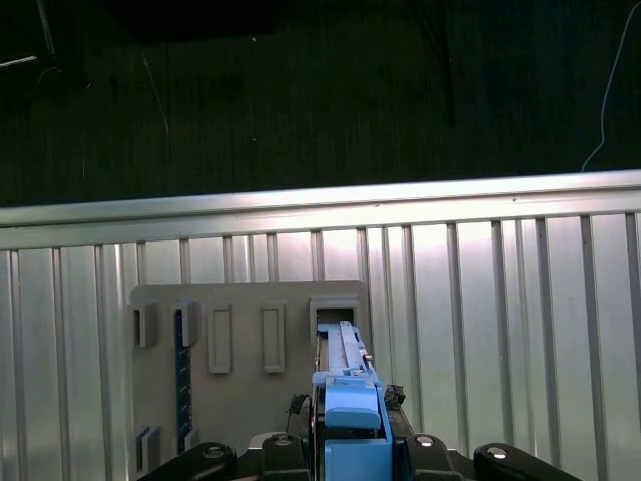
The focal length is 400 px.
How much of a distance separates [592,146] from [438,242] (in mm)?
1116

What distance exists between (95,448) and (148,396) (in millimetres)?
72

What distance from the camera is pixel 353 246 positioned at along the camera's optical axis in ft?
1.154

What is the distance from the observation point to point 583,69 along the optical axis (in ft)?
3.857

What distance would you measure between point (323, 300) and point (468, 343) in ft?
0.448

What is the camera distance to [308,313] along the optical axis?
1.118ft

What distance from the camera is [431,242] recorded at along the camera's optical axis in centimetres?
35.1

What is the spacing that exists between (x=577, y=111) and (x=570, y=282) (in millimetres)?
1076

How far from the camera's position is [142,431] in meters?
0.334

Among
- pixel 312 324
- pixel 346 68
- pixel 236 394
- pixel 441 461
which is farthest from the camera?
pixel 346 68

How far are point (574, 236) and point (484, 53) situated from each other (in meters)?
1.038

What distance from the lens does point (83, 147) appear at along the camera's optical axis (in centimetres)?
118.4

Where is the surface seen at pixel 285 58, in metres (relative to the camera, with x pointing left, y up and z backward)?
(0.104, 0.556, -1.176)

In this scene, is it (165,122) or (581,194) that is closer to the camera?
(581,194)

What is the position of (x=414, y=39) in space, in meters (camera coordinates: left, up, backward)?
(-0.279, 0.613, -1.175)

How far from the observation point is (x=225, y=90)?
1.176m

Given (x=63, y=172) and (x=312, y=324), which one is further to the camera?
(x=63, y=172)

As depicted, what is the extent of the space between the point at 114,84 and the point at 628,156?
5.093 feet

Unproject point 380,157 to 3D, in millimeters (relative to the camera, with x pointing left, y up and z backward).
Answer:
(-174, 255, -1163)

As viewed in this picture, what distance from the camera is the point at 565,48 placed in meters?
1.179

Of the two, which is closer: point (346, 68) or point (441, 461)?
point (441, 461)

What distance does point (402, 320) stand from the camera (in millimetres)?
349

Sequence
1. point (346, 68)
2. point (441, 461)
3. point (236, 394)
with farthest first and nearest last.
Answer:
point (346, 68)
point (236, 394)
point (441, 461)
